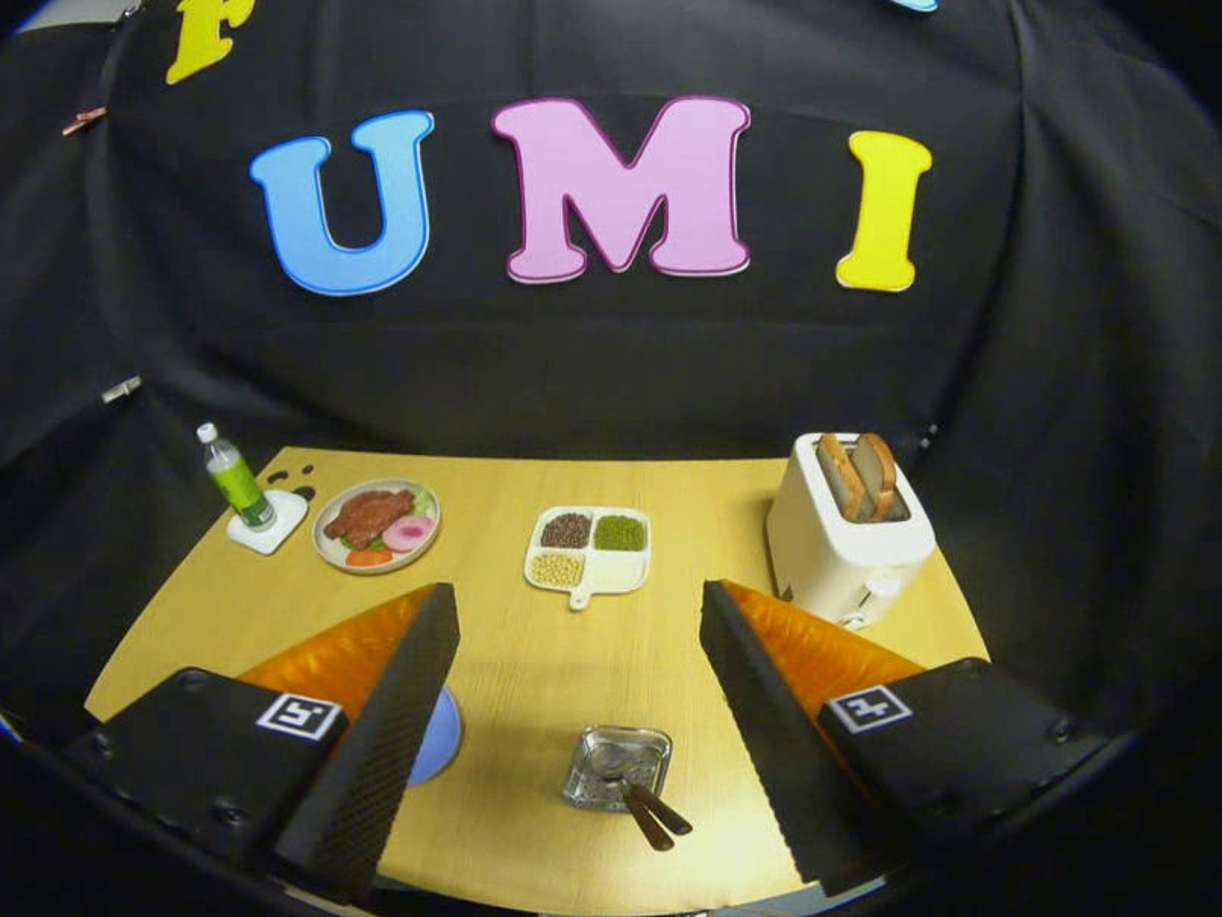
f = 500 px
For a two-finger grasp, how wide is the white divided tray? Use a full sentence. Measured across, the white divided tray comes to 16.0 centimeters.
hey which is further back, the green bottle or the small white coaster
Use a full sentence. From the camera's viewpoint, the farther of the green bottle and the small white coaster is the small white coaster.
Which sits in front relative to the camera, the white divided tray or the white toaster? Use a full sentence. In the depth comparison of the white divided tray and the white toaster, the closer one is the white toaster.
